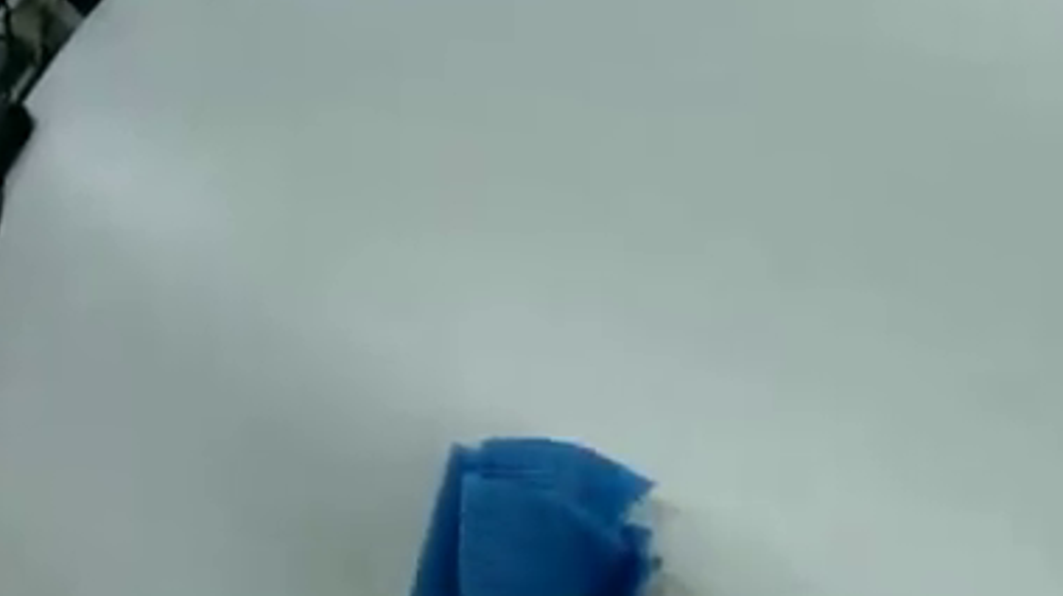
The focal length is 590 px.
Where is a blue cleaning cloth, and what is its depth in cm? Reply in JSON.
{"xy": [532, 563], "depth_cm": 10.2}
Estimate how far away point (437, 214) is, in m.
0.178
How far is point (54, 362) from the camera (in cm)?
22.5
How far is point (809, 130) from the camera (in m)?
0.150
